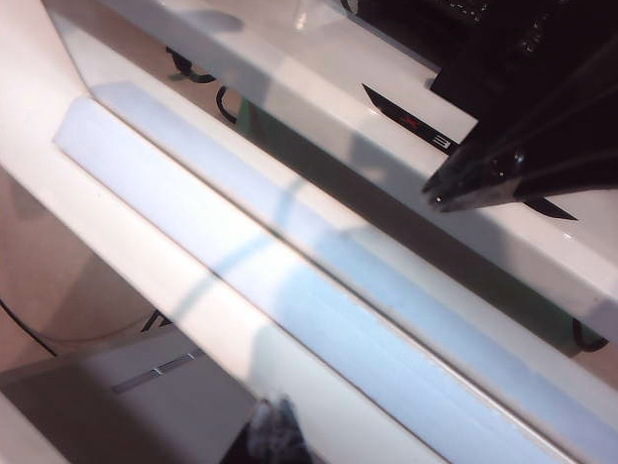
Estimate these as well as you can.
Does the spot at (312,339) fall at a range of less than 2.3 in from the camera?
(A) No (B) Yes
A
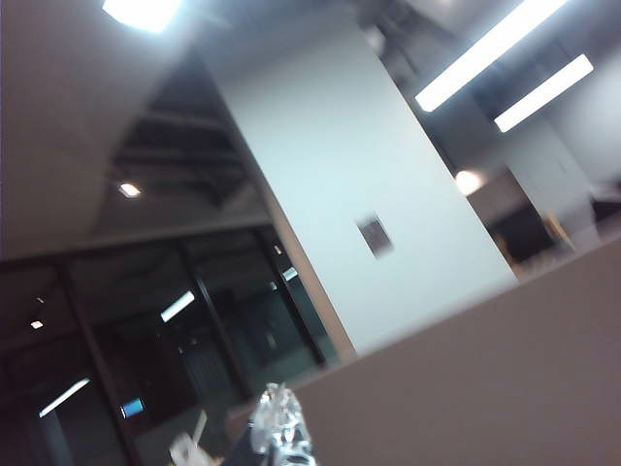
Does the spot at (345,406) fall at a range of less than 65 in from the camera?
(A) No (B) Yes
B
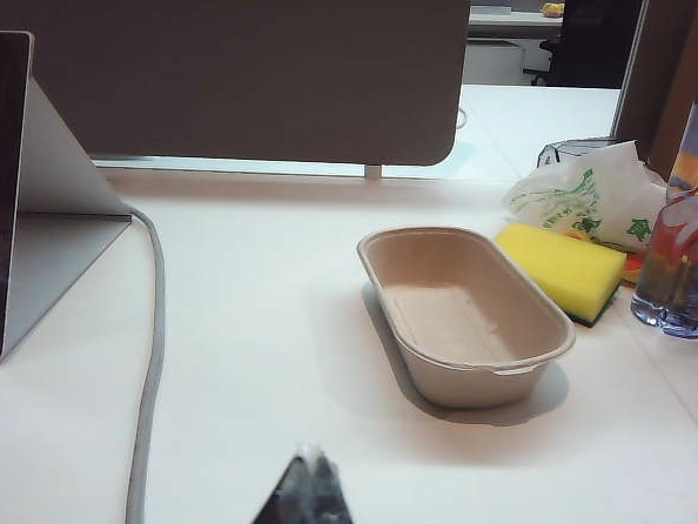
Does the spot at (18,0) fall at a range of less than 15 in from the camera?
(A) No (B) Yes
A
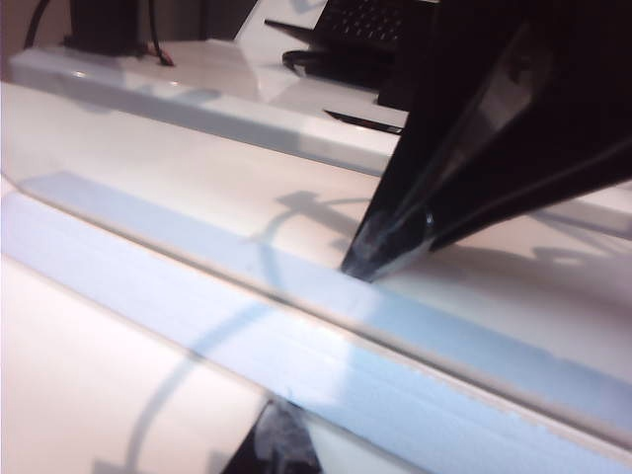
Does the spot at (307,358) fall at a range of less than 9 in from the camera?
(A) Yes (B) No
A
